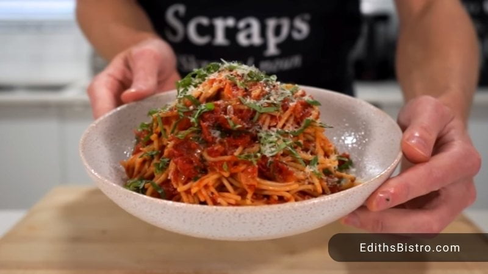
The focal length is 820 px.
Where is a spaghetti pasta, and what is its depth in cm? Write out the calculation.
Location: (236, 144)
Endpoints: (136, 140), (348, 156)
Apparent span = √((348 - 136)² + (156 - 140)²) = 213 px
Physical span ≈ 15.1 cm
Distance from the camera = focal length × physical span / apparent span = 820 × 15.1 / 213 = 58.1 cm
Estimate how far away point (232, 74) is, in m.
0.613
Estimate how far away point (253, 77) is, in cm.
61.1
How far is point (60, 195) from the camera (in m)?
0.755
